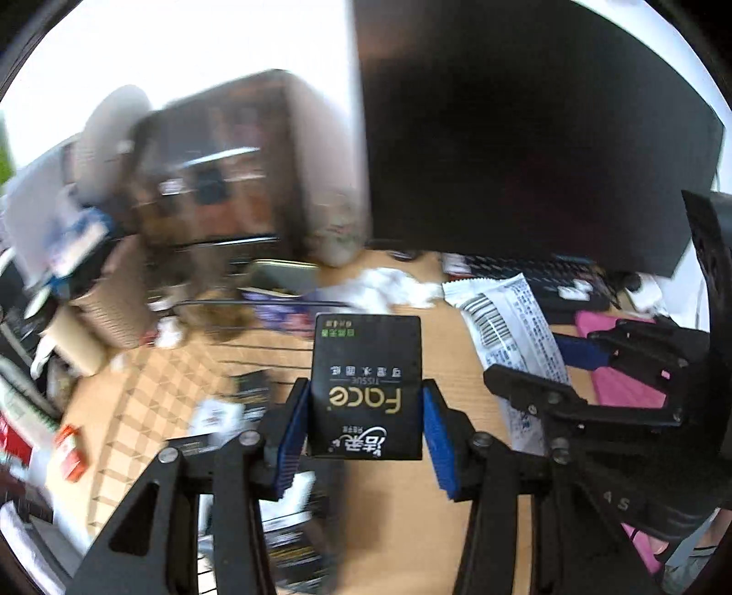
Estimate depth: the surface at (329, 170). Tell me briefly.
Answer: 39.0 centimeters.
Quick check: how far is the surface at (266, 395) from the surface at (480, 337)? Tell me briefly.
Answer: Straight line: 22.3 centimeters.
In this photo, does the surface at (480, 337) lie less than 20 centimeters from the point the shot was taken from? (yes/no)
Answer: Yes.
